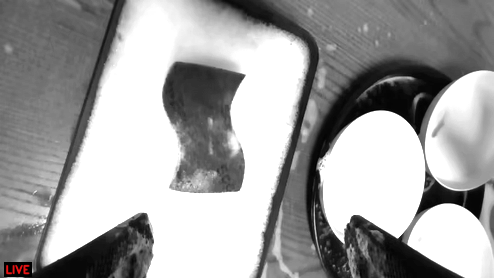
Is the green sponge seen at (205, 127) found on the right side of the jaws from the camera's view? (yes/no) No.
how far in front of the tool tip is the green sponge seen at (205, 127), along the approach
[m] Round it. 0.13 meters.
